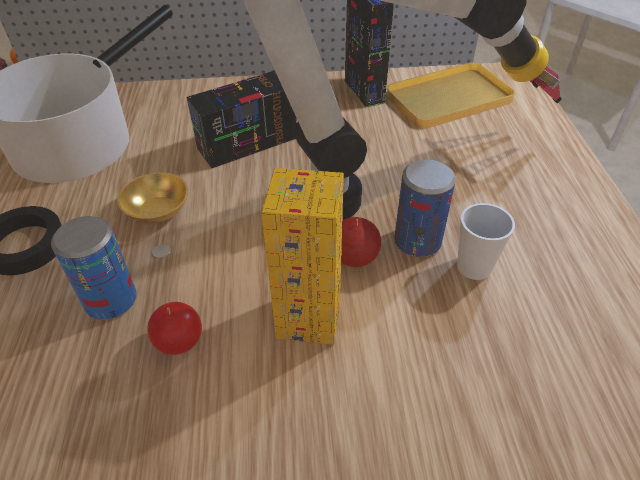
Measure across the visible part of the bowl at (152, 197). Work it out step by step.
Real span ≈ 9.6 cm
Endpoints: (118, 197), (186, 197)
Apparent span = 186 - 118 = 68 px
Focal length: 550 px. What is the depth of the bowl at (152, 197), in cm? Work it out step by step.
Distance from the camera = focal length × real span / apparent span = 550 × 9.6 / 68 = 77.6 cm
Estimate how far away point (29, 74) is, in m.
0.925
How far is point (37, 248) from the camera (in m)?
0.742
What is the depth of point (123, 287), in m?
0.671
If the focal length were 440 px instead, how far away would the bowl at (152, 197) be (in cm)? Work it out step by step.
Distance from the camera = focal length × real span / apparent span = 440 × 9.6 / 68 = 62.1 cm
